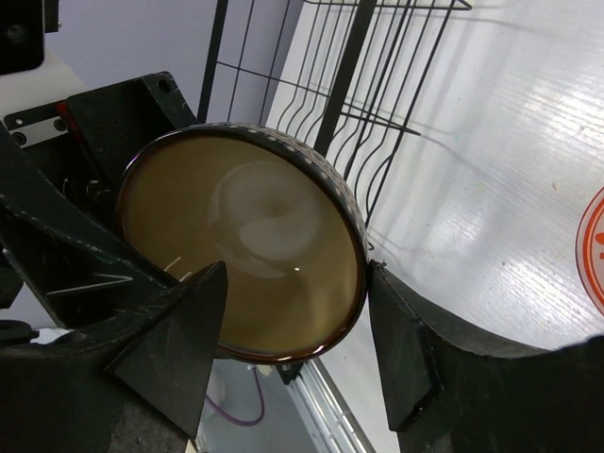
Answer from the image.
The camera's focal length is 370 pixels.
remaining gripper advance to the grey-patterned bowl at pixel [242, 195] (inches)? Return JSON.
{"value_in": 1.3}

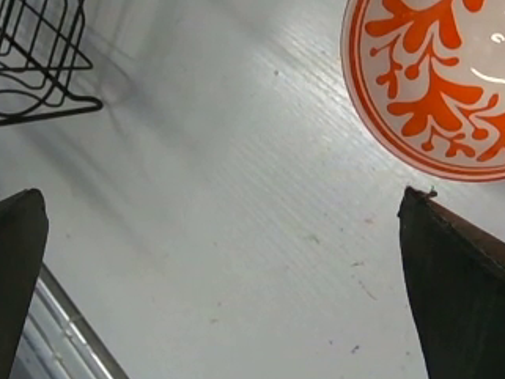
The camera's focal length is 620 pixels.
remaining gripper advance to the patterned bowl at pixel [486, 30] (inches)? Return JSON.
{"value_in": 5.6}

